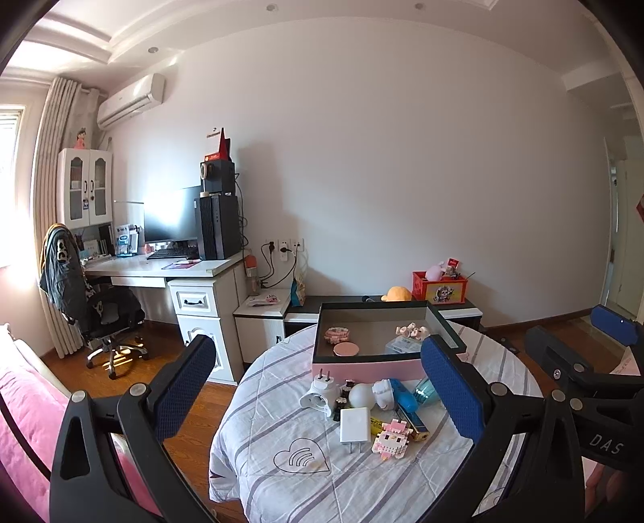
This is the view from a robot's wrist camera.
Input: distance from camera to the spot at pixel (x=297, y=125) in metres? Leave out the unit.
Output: 1.45
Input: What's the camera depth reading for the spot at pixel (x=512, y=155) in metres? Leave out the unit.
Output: 1.32
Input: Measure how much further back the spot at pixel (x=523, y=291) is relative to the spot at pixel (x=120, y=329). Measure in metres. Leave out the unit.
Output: 0.23
